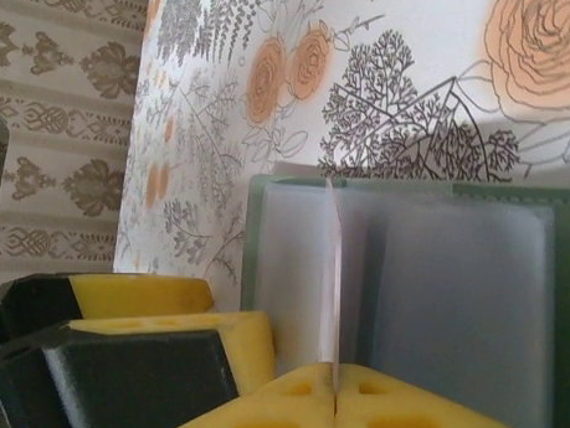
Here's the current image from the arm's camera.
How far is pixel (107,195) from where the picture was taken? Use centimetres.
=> 60.1 cm
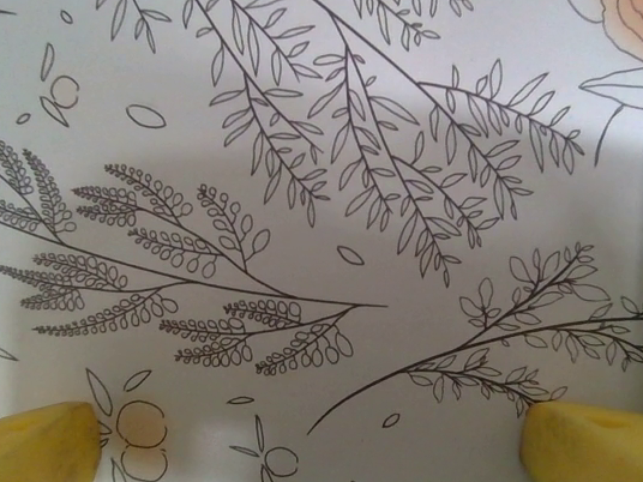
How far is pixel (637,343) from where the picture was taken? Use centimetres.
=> 8.9 cm
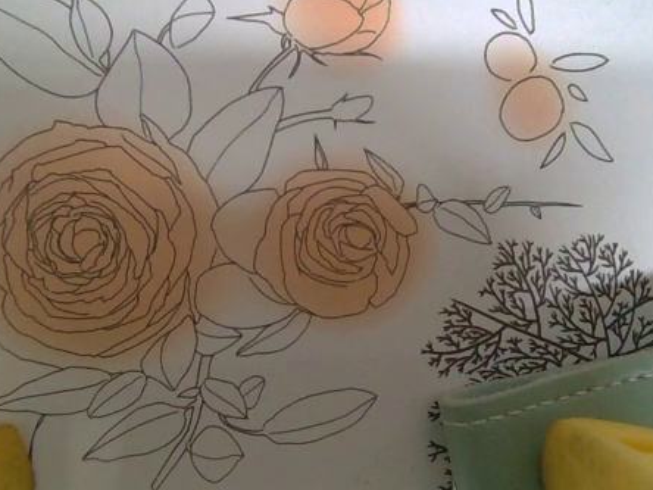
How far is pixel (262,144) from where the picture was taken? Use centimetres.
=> 9.6 cm
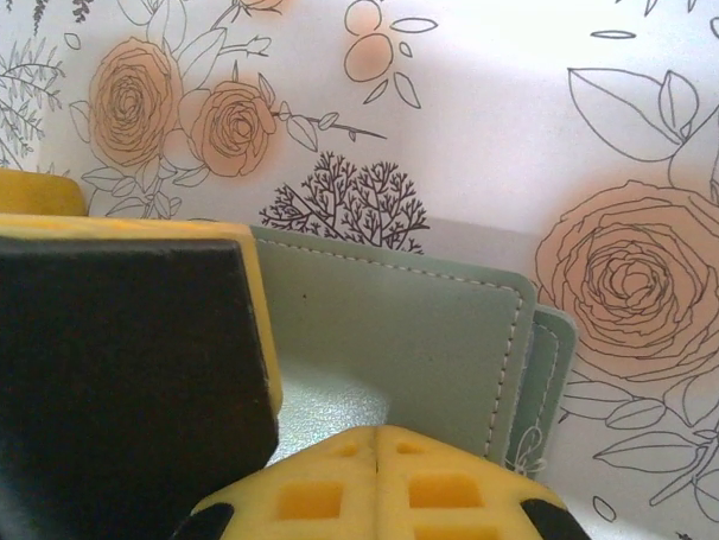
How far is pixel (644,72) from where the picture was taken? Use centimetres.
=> 8.7 cm
